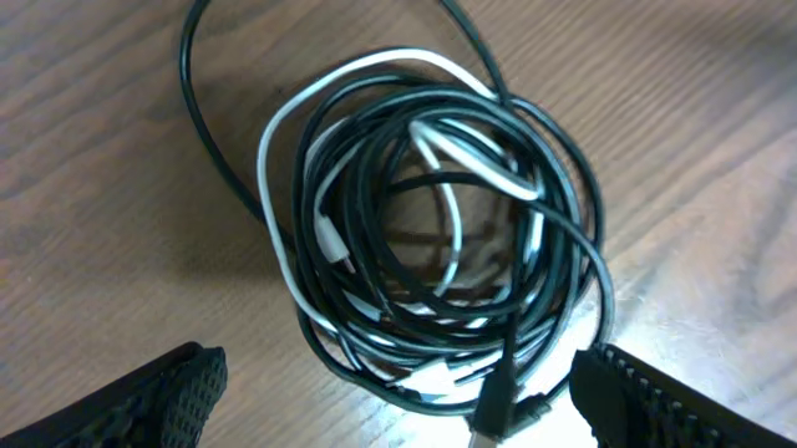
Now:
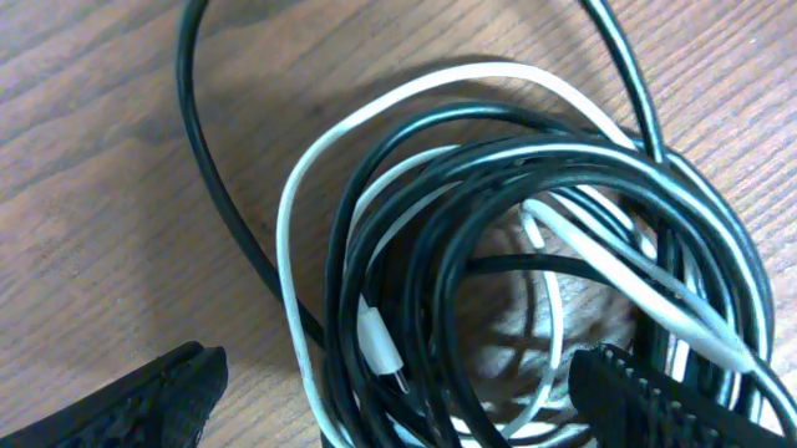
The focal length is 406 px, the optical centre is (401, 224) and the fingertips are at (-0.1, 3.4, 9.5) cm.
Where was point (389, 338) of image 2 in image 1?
[338, 235]
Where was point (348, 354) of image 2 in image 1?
[311, 248]
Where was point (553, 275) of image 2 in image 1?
[450, 188]
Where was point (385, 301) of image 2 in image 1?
[336, 214]
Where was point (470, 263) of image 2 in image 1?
[393, 185]
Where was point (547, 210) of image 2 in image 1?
[432, 133]
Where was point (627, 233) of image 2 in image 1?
[497, 157]
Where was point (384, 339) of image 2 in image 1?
[334, 236]
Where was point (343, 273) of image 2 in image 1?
[303, 189]
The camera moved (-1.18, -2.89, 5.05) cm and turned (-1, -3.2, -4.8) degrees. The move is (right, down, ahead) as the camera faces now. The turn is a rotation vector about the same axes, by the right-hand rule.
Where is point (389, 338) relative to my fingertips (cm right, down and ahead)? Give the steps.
Match in image 1: (338, 235)
Lens distortion: small
Without the rotation = (338, 235) rotated by (1, 3.2, 4.8) degrees = (361, 224)
Shift in y = 224 − 338 = -114 px
Pixels from centre = 224 − 224 = 0 px
Depth = (focal length × move down − pixels from centre × move ahead) ÷ shift = (406 × (-2.89) − 0 × 5.05) ÷ (-114) = (-1173.34 − 0) ÷ (-114) = -1173.34 ÷ (-114) = 10.3 cm
Right of the camera = (x − centre x) × depth ÷ focal length = (389 − 401) × 10.3 ÷ 406 = -0.3 cm
Down from the camera = (y − centre y) × depth ÷ focal length = (338 − 224) × 10.3 ÷ 406 = 2.9 cm
Offset = (right, down, depth) − fingertips = (-0.3, 2.9, 10.3) − (-0.1, 3.4, 9.5) = (-0.2, -0.5, 0.8) cm
Between the fingers? maybe
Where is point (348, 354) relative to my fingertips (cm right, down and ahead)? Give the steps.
Match in image 1: (311, 248)
Lens distortion: small
Without the rotation = (311, 248) rotated by (1, 3.2, 4.8) degrees = (333, 234)
Shift in y = 234 − 354 = -120 px
Pixels from centre = 234 − 224 = 10 px
Depth = (focal length × move down − pixels from centre × move ahead) ÷ shift = (406 × (-2.89) − 10 × 5.05) ÷ (-120) = (-1173.34 − 50.5) ÷ (-120) = -1223.84 ÷ (-120) = 10.2 cm
Right of the camera = (x − centre x) × depth ÷ focal length = (348 − 401) × 10.2 ÷ 406 = -1.3 cm
Down from the camera = (y − centre y) × depth ÷ focal length = (354 − 224) × 10.2 ÷ 406 = 3.3 cm
Offset = (right, down, depth) − fingertips = (-1.3, 3.3, 10.2) − (-0.1, 3.4, 9.5) = (-1.2, -0.1, 0.7) cm
Between the fingers? maybe
